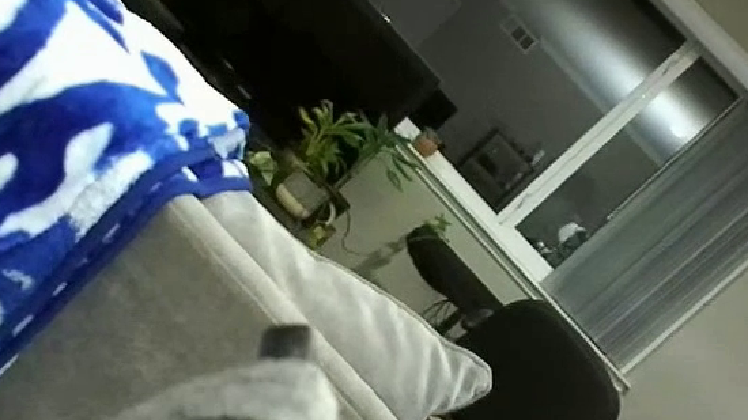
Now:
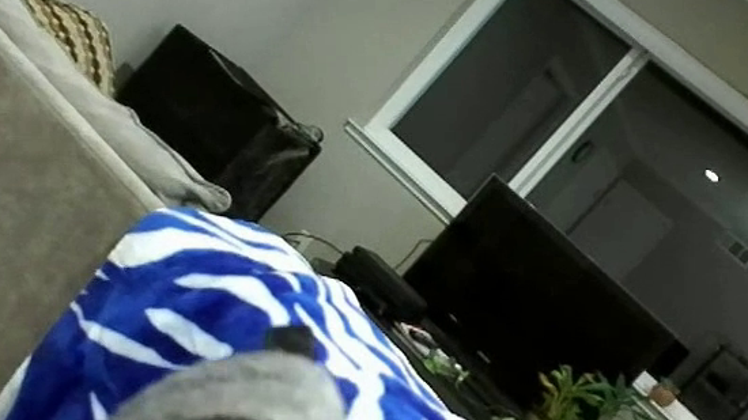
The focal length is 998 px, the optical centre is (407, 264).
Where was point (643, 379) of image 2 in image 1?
[406, 127]
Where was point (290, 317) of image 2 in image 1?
out of view
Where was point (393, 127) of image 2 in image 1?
out of view
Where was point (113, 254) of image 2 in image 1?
out of view
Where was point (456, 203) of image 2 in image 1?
out of view
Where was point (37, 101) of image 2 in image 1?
out of view
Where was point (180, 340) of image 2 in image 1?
out of view
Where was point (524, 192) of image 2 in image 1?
out of view
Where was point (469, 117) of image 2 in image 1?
out of view
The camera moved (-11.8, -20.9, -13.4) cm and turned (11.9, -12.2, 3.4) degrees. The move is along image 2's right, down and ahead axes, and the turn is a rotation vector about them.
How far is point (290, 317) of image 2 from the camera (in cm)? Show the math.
In image 1: out of view, so can't triangulate
Estimated depth ~ 114.9 cm
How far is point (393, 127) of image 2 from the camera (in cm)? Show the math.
In image 1: out of view, so can't triangulate
Estimated depth ~ 461.4 cm
